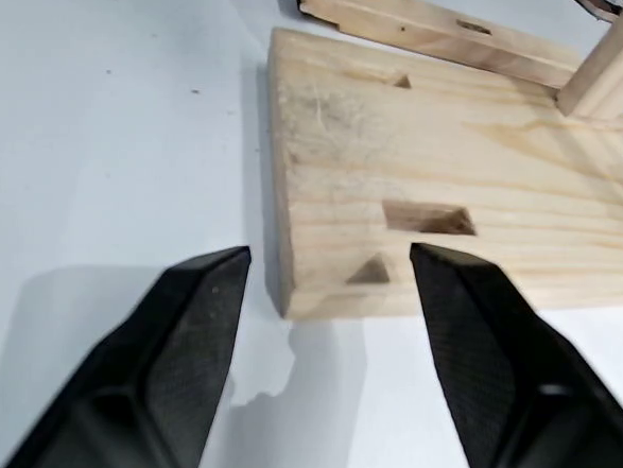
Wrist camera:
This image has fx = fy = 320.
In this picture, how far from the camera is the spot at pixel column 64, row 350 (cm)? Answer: 8.8
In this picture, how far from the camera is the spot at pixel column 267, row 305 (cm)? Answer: 11.2
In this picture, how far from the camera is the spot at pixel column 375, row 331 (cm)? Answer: 11.6
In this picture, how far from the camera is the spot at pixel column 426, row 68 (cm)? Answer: 17.5
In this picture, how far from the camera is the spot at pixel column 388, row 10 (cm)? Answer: 22.5
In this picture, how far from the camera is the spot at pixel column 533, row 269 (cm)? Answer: 11.8
